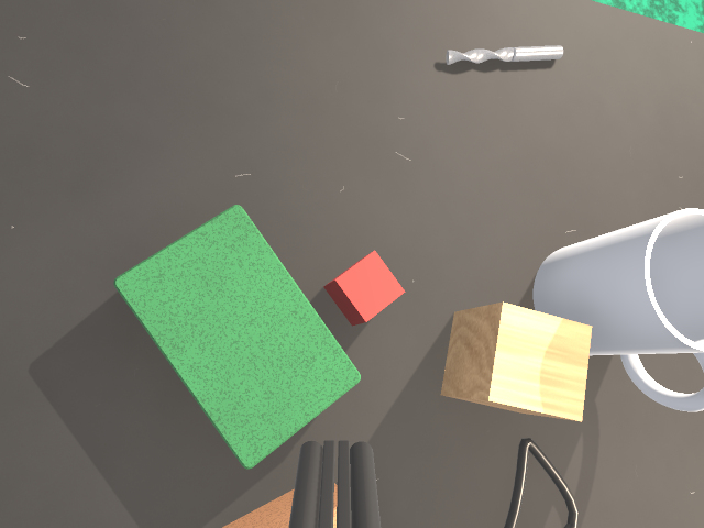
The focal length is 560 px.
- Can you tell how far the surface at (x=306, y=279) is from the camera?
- Approx. 32.5 cm.
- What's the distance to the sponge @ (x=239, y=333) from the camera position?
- Approx. 27.8 cm.
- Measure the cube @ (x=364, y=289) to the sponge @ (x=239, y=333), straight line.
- Approx. 7.1 cm.
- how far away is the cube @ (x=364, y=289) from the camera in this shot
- Approx. 30.3 cm.
